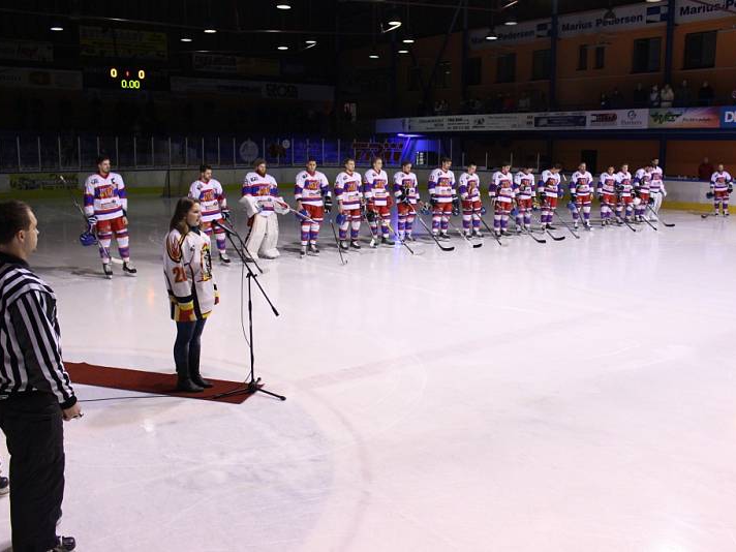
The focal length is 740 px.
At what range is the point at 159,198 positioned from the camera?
2206cm

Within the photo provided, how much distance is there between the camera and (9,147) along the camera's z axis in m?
20.8

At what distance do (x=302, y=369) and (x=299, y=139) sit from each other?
2228 cm

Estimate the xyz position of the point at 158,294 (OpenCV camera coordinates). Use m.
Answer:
(-2.43, 0.21, 8.54)

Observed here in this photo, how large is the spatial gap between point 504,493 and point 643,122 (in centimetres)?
1944

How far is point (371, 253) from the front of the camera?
11.7 metres

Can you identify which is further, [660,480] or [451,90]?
[451,90]

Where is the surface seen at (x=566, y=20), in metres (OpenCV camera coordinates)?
(6.92, -8.90, 25.58)

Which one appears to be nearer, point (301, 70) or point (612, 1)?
point (612, 1)

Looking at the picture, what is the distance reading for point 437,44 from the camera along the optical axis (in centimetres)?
3046

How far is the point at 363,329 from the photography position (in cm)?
697

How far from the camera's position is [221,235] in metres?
10.7

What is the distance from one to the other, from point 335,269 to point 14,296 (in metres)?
7.69

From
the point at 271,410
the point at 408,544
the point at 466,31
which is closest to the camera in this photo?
the point at 408,544

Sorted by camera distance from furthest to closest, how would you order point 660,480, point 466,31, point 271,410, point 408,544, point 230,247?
point 466,31 → point 230,247 → point 271,410 → point 660,480 → point 408,544

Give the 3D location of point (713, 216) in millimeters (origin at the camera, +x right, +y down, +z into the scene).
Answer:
(8325, -1431, 17707)

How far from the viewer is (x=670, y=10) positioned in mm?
22659

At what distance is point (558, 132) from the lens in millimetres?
23929

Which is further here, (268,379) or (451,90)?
(451,90)

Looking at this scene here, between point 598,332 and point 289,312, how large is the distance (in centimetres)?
307

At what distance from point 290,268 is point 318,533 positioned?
7.26 m

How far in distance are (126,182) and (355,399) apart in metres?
19.7

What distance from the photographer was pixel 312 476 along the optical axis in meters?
3.87
